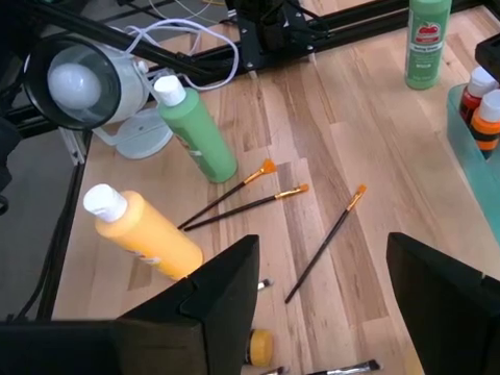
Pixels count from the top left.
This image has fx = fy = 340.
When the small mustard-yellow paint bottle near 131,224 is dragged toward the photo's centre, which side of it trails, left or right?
Left
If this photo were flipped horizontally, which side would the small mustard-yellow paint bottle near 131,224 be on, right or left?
Right
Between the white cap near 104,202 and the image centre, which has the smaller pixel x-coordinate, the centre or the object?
The object
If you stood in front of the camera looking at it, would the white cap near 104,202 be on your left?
No
